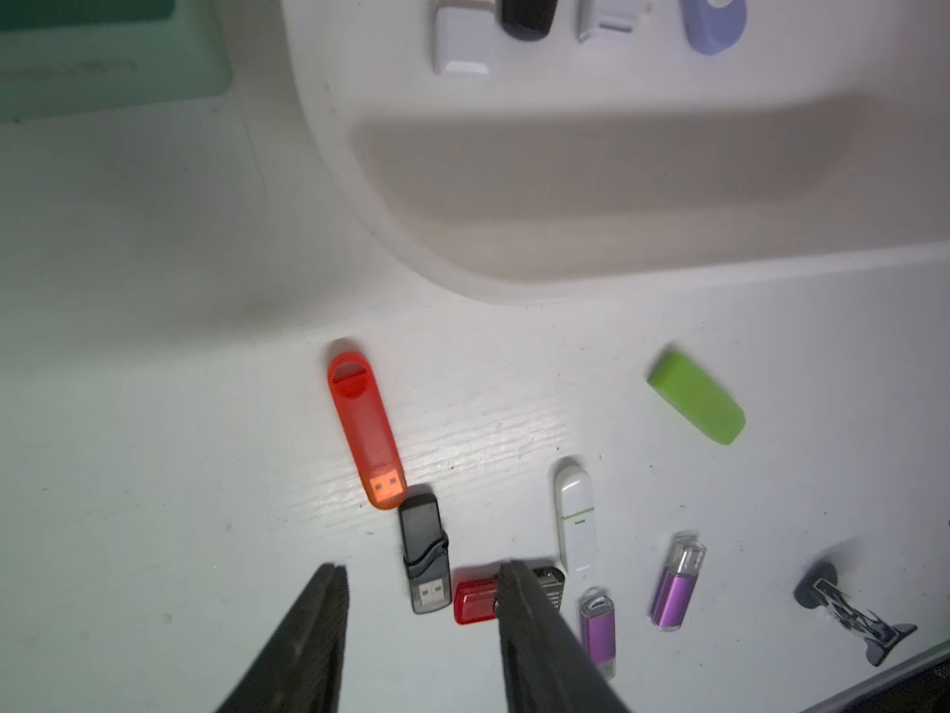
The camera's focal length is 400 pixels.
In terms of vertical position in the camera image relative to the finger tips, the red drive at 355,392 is further up.
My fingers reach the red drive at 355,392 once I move 3 cm to the left, 1 cm up and 6 cm forward.
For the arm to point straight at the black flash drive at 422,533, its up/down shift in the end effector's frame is 5 cm down.
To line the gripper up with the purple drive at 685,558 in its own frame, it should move 14 cm to the right and 10 cm down.
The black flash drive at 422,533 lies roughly 8 cm from the fingertips.
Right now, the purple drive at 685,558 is 19 cm from the gripper tips.
